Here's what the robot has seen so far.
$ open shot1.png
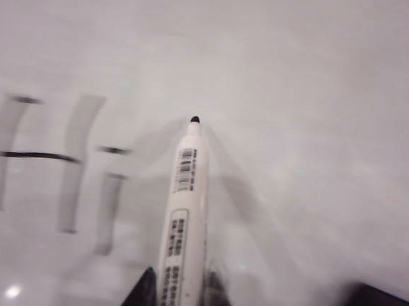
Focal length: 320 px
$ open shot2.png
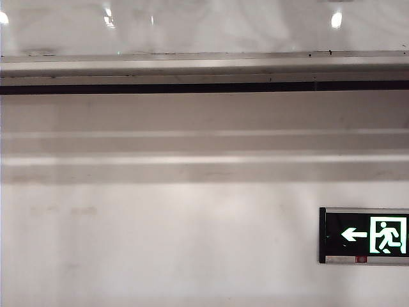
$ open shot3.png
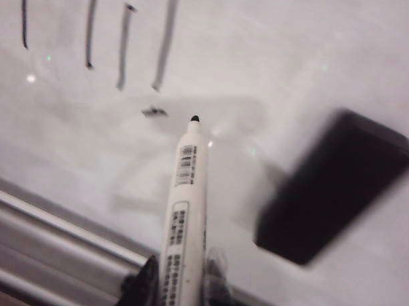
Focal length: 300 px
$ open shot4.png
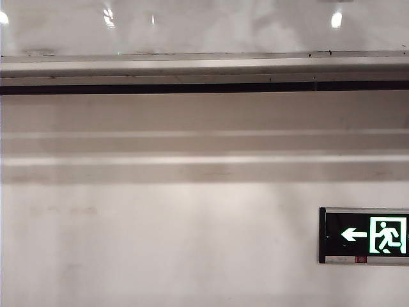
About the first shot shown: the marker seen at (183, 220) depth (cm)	10.8
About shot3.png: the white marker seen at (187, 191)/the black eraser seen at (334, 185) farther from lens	black eraser
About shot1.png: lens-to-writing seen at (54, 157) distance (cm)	19.7
